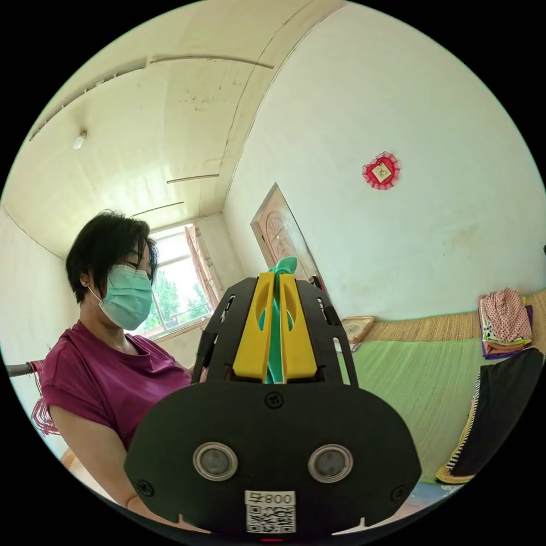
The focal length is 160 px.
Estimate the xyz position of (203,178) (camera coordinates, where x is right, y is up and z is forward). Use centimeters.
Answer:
(-108.7, 151.3, 203.9)

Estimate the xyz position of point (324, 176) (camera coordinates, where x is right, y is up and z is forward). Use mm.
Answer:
(378, 771, 1046)

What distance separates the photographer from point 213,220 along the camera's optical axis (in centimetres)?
312.3

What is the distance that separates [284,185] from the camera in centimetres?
145.8

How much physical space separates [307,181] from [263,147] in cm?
80.3

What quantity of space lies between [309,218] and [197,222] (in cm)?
259.5

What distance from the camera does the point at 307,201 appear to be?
129.0cm

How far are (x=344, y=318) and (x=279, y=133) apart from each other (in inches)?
73.91

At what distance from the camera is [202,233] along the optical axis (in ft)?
9.786

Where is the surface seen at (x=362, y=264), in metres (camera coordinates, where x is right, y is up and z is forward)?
(0.629, 0.100, 1.055)

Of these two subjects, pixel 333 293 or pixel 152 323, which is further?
pixel 152 323

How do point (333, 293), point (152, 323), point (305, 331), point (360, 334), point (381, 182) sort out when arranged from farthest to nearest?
point (152, 323) → point (333, 293) → point (360, 334) → point (381, 182) → point (305, 331)

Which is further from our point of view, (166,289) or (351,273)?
(166,289)

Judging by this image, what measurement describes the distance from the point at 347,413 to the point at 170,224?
367.1cm

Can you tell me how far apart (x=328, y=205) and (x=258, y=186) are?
1101 millimetres

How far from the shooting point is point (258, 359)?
0.063 meters

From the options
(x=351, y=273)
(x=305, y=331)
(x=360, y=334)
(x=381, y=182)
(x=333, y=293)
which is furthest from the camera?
(x=333, y=293)

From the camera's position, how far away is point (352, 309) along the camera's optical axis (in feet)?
4.104

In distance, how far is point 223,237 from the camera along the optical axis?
316.9 cm

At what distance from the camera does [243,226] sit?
8.367 ft

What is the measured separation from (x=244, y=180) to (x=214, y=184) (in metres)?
0.614

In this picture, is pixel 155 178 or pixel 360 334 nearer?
pixel 360 334

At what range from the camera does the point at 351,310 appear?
126.3cm
